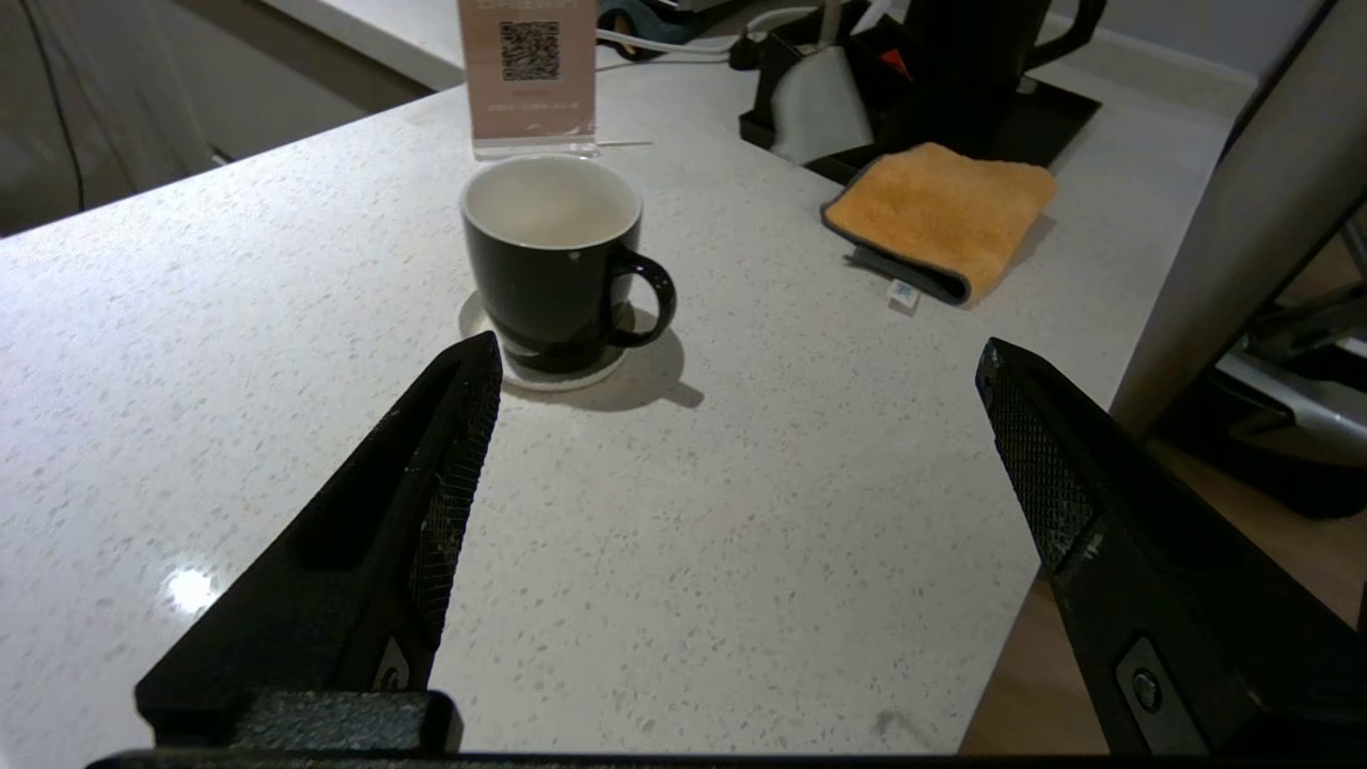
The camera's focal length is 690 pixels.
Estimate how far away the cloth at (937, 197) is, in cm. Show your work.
Physical span ≈ 13.0 cm
Endpoints: (873, 162), (1022, 244)
Span in the image = √((1022 − 873)² + (244 − 162)²) = 170 px
Depth = focal length × physical span ÷ span in the image = 690 × 13.0 ÷ 170 = 52.8 cm
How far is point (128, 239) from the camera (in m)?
0.442
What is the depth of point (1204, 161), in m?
0.696
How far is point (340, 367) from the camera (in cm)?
38.8
